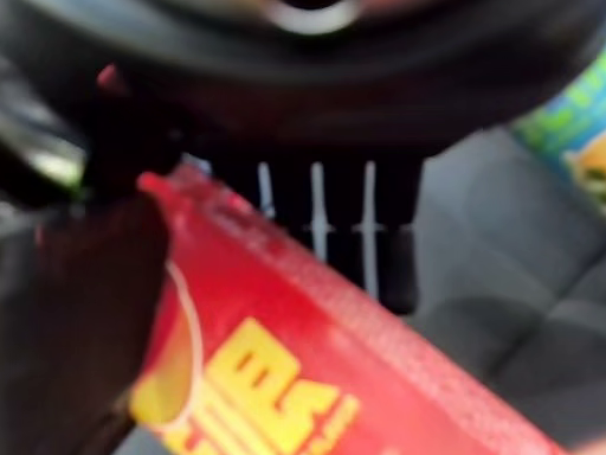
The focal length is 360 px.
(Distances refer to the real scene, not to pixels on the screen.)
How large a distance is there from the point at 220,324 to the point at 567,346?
0.244m

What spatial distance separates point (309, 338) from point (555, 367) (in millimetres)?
226

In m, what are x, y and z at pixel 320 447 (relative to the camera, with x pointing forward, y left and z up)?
(0.083, -0.004, -0.052)

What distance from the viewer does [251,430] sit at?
8.4cm

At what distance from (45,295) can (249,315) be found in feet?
0.126

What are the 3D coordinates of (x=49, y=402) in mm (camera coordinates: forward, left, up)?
(70, 48, -33)

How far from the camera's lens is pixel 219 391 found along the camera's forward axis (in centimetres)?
8.5

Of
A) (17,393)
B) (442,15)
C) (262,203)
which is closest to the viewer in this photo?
(442,15)

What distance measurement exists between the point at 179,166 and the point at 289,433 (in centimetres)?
6.8

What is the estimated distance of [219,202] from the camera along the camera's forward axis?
89 mm

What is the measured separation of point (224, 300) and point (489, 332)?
236mm

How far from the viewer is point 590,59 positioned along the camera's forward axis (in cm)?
5.2

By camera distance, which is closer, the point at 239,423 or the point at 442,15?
the point at 442,15

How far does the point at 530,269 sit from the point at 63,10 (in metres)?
0.293

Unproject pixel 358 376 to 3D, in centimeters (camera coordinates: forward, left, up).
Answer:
(8.2, -1.3, -3.5)

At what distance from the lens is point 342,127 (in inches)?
2.51

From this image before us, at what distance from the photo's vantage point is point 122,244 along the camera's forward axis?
0.243 ft

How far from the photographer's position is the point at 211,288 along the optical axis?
0.087 metres

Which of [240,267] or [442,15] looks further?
[240,267]

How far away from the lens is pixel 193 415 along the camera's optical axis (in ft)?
0.284

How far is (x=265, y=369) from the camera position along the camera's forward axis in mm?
83

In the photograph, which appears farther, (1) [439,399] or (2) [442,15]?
(1) [439,399]

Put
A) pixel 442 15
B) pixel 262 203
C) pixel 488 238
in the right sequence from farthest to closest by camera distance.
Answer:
1. pixel 488 238
2. pixel 262 203
3. pixel 442 15
